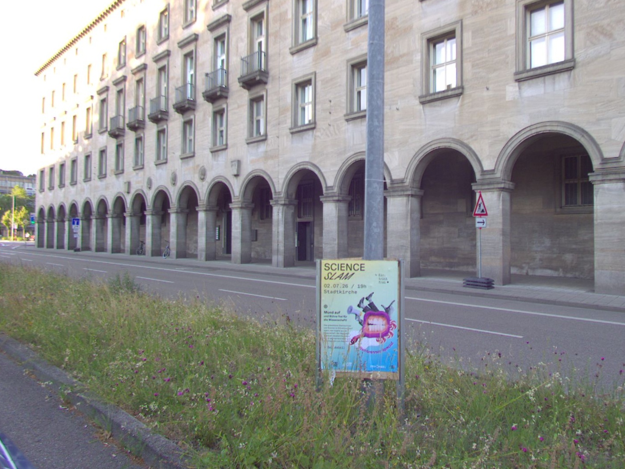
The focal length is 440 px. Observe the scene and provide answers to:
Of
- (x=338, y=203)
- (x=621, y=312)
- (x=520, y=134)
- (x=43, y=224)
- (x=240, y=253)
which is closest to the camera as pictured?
(x=621, y=312)

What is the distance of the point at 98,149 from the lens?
4029cm

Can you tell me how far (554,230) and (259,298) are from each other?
11330 mm

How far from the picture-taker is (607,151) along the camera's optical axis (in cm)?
1170

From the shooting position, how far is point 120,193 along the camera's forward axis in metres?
36.4

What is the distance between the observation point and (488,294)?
12455mm

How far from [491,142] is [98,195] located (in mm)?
35427

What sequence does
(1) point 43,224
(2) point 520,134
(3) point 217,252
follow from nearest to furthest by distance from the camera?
1. (2) point 520,134
2. (3) point 217,252
3. (1) point 43,224

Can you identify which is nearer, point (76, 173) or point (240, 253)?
point (240, 253)

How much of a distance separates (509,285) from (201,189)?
1937 cm

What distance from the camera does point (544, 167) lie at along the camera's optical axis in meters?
16.1

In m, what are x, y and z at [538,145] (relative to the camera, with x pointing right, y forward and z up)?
(8.70, 16.32, 3.34)

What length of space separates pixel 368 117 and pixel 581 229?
1485 centimetres

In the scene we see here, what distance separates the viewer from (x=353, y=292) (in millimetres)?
13550

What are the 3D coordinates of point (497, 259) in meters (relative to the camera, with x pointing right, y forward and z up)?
(6.05, 14.03, -0.81)

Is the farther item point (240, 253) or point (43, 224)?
point (43, 224)

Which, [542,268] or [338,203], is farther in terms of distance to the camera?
[338,203]

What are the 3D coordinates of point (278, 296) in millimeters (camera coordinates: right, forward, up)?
(-909, 12385, -1651)

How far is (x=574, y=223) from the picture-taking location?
50.4 feet

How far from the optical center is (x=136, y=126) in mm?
33234

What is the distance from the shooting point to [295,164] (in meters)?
21.3

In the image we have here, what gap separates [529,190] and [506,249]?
153 inches

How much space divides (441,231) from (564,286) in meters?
6.56
